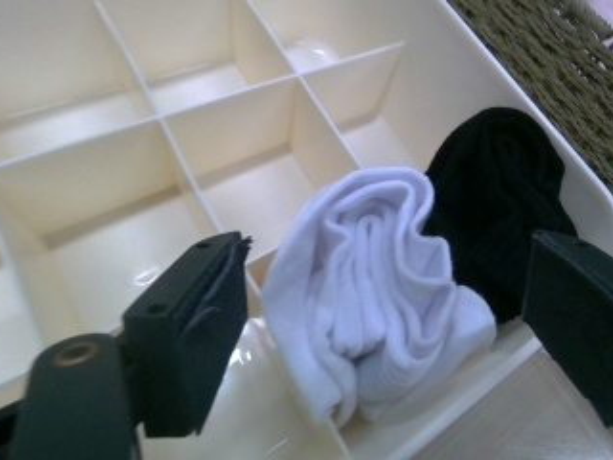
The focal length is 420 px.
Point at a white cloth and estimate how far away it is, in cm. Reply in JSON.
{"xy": [376, 322], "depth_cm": 11.5}
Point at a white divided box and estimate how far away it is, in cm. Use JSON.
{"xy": [154, 119], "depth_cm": 14.6}
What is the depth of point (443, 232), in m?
0.14
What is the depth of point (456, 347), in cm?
11.4
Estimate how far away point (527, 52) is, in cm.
23.7
